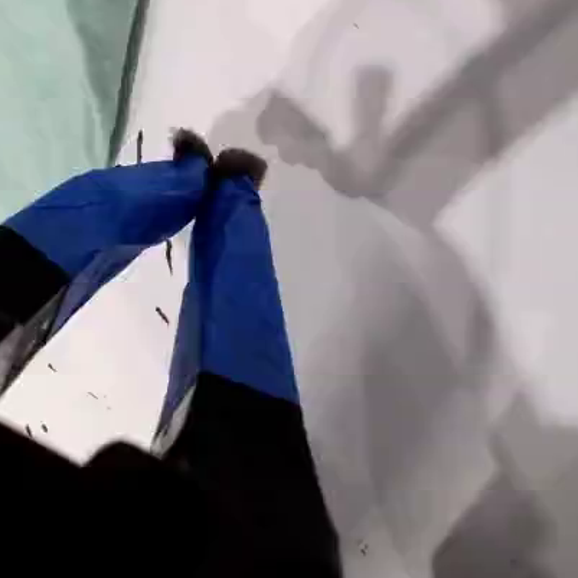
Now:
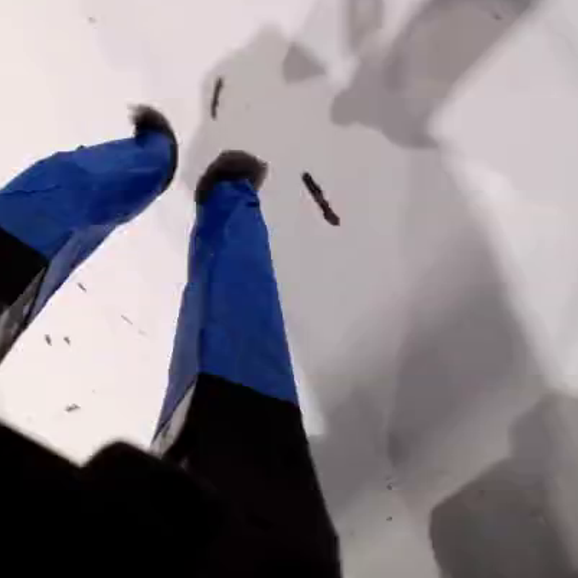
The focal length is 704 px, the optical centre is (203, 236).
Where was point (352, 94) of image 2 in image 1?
[259, 123]
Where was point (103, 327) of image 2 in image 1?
[74, 401]
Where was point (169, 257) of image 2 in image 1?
[124, 316]
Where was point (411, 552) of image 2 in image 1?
out of view
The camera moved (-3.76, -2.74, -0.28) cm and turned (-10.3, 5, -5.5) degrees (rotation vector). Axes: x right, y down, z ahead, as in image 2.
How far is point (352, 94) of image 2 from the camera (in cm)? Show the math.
In image 1: (259, 123)
Lens distortion: small
Corrected for the turn = (259, 123) rotated by (10.3, -5, 5.5) degrees = (216, -8)
Parallax in x = 216 - 352 = -136 px
Pixels from centre = 216 - 203 = 13 px
Depth = (focal length * move right - pixels from centre * move ahead) / parallax = (704 * (-3.76) - 13 * (-0.28)) / (-136) = (-2647.04 - (-3.64)) / (-136) = -2643.4 / (-136) = 19.4 cm
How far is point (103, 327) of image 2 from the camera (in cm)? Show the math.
In image 1: (74, 401)
Lens distortion: small
Corrected for the turn = (74, 401) rotated by (10.3, -5, 5.5) degrees = (4, 258)
Parallax in x = 4 - 103 = -99 px
Pixels from centre = 4 - 203 = -199 px
Depth = (focal length * move right - pixels from centre * move ahead) / parallax = (704 * (-3.76) - (-199) * (-0.28)) / (-99) = (-2647.04 - 55.72) / (-99) = -2702.76 / (-99) = 27.3 cm
